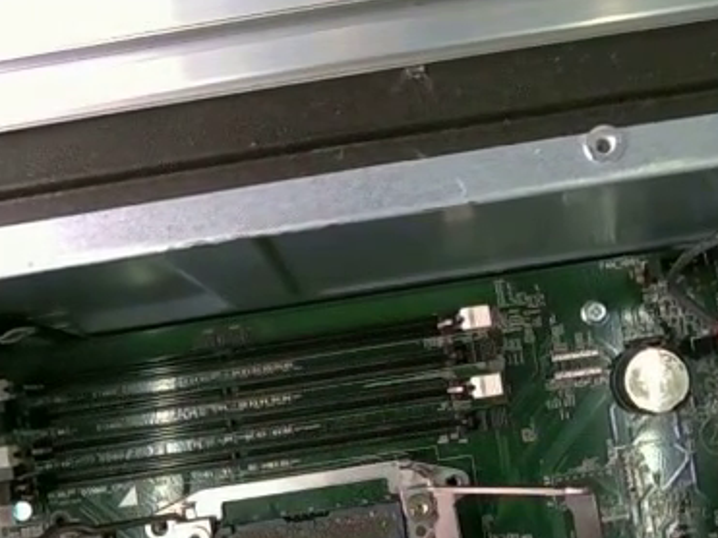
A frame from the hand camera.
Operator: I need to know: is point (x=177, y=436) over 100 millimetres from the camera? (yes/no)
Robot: yes
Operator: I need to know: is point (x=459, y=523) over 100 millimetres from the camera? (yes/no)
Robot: yes
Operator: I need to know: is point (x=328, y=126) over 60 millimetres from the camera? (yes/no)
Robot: yes
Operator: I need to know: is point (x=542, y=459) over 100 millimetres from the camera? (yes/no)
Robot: yes
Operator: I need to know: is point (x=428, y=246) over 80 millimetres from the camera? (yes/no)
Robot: yes
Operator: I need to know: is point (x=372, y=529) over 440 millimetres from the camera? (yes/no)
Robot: no
